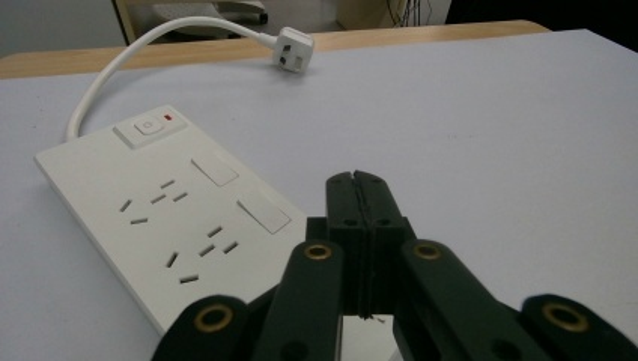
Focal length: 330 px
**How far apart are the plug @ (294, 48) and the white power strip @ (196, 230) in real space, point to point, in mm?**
approximately 212 mm

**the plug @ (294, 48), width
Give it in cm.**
approximately 3.4 cm

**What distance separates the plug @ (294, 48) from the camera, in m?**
approximately 0.308 m

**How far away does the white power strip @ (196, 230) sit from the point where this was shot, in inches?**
approximately 6.5 in

